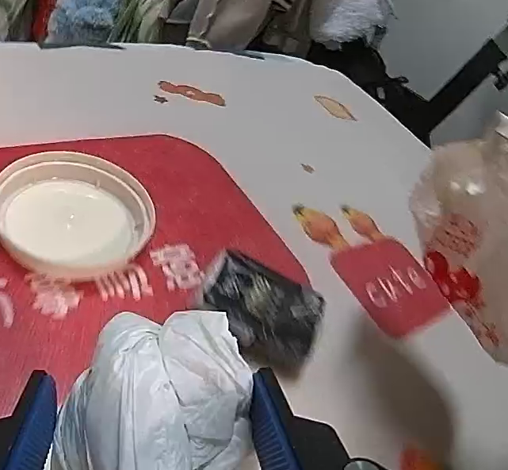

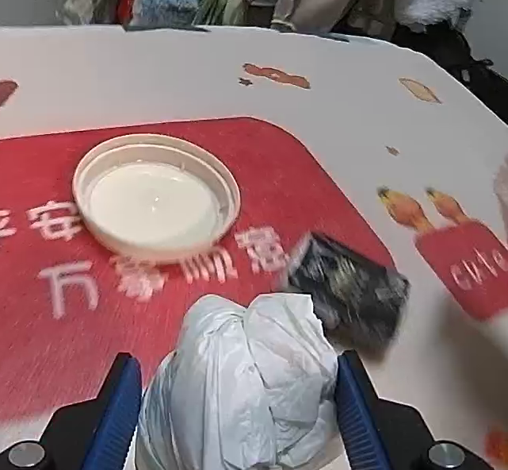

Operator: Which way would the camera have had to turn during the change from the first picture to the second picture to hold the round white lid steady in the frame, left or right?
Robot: right
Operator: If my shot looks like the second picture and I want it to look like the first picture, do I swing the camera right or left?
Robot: right
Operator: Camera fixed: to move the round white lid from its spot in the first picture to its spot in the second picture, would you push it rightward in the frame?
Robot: yes
